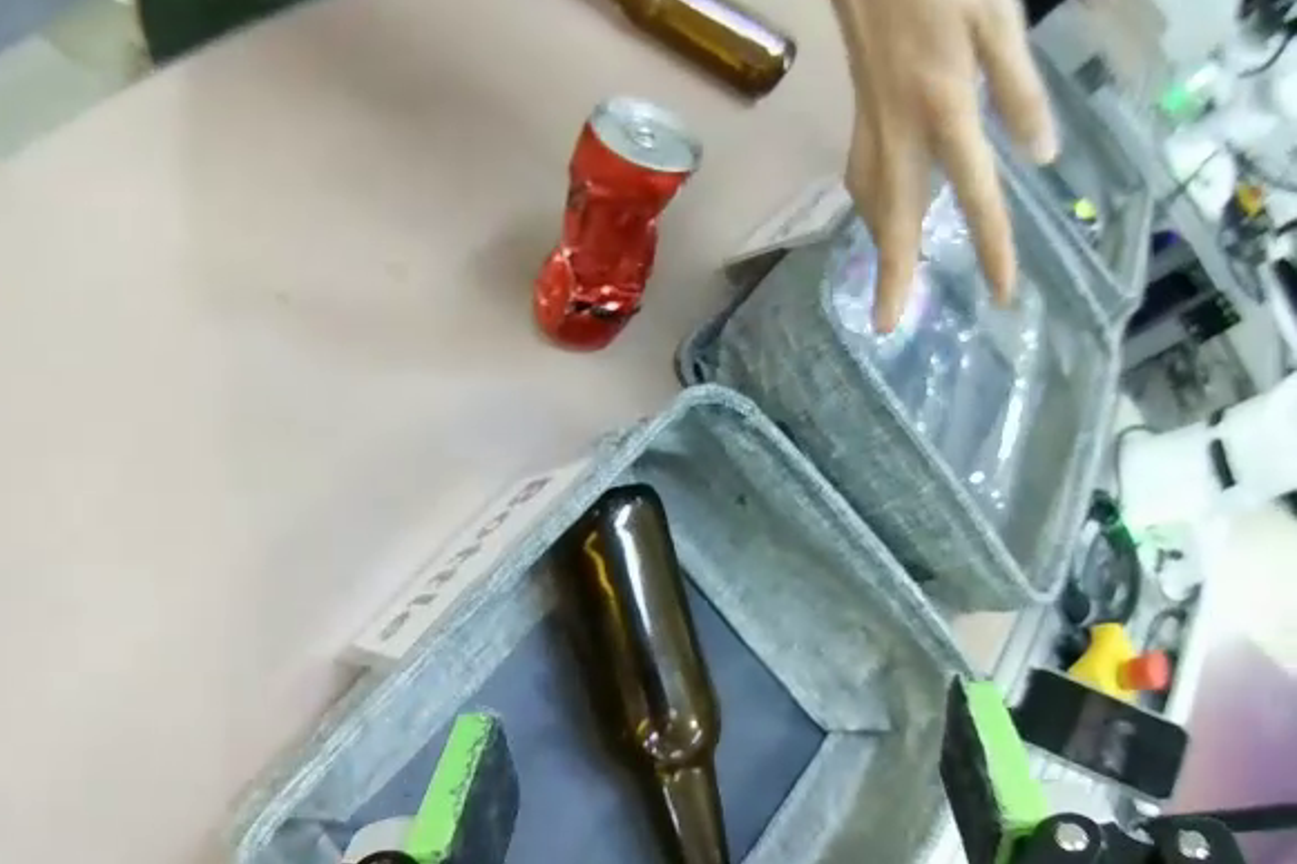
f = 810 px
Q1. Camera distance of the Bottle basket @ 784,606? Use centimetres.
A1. ~40.3 centimetres

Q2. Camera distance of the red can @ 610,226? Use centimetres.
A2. ~33.9 centimetres

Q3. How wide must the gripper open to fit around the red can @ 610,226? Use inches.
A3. ~1.7 inches

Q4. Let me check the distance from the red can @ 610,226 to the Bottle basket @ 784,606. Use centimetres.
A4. ~20.6 centimetres

